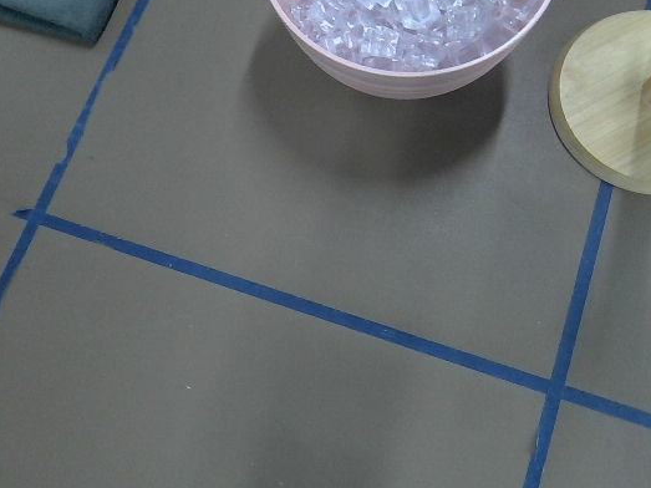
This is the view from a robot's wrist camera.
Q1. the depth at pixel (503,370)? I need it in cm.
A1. 39.3 cm.

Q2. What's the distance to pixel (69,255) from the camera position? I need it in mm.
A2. 437 mm.

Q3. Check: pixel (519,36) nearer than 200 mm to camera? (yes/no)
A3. No.

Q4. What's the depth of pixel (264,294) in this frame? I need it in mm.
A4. 419 mm.

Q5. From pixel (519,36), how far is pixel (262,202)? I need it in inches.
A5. 8.3 in.

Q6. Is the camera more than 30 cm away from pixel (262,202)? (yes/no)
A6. Yes.

